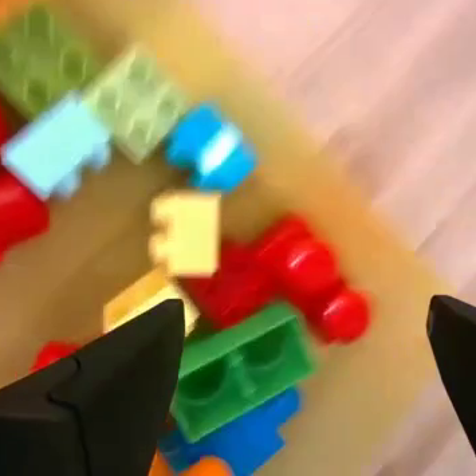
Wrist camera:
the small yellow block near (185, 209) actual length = 3.4 cm
